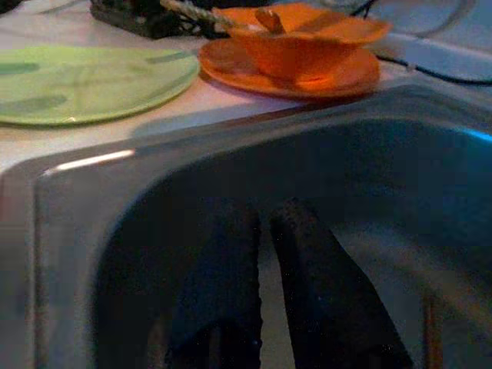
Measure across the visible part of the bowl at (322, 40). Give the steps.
Physical span ≈ 14.6 cm
Edge pixels: (242, 46), (383, 36)
Apparent span = √((383 − 242)² + (46 − 36)²) = 141 px
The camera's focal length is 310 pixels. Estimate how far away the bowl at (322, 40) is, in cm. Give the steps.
Distance = focal length × physical span ÷ apparent span = 310 × 14.6 ÷ 141 = 32.1 cm
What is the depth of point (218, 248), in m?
0.072
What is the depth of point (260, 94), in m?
0.328
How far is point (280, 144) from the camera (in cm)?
27.5
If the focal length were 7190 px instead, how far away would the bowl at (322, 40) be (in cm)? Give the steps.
Distance = focal length × physical span ÷ apparent span = 7190 × 14.6 ÷ 141 = 744.5 cm
